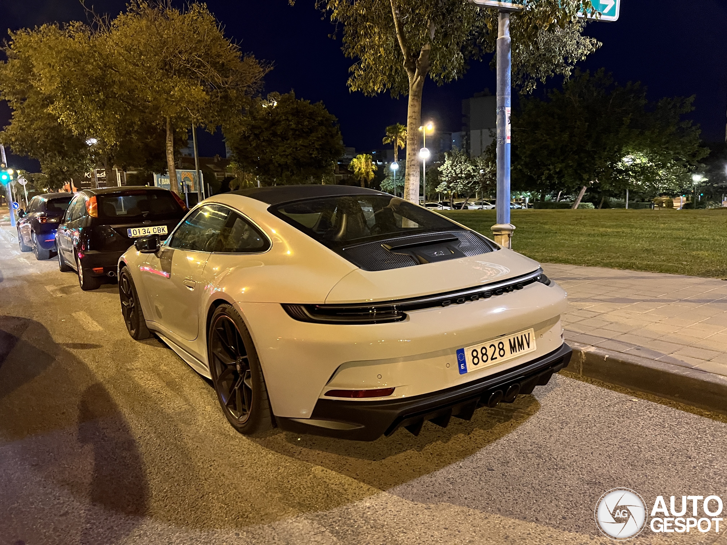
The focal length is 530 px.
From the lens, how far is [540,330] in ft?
9.96

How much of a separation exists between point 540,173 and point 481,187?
16999 millimetres

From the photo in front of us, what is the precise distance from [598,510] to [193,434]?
237 centimetres

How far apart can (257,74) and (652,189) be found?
31.0 metres

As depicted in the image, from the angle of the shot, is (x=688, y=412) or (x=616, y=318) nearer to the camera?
(x=688, y=412)

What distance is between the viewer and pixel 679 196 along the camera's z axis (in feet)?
188

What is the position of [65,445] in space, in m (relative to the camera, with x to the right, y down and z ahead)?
(-1.86, 1.08, 3.29)

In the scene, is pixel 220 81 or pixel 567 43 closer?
pixel 567 43

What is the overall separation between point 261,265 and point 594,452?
2.19 meters

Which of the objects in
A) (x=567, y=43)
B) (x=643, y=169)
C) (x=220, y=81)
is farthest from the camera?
(x=643, y=169)

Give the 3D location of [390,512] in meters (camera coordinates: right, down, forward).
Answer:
(0.13, 1.13, 2.49)

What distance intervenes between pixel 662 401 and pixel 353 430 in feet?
7.89

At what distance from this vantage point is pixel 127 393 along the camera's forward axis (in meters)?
4.10

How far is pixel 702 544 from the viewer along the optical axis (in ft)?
7.29

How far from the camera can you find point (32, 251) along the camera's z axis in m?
15.3

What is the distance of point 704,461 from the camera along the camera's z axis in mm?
2836

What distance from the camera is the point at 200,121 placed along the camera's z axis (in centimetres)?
1750

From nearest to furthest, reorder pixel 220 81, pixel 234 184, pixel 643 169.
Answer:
pixel 220 81
pixel 643 169
pixel 234 184

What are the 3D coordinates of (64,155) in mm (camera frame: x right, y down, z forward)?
(-15414, -6026, 27172)

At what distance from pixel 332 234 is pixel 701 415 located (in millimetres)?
2672

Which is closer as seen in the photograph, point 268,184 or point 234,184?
point 268,184

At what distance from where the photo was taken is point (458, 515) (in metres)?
2.44

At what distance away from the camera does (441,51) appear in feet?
27.8
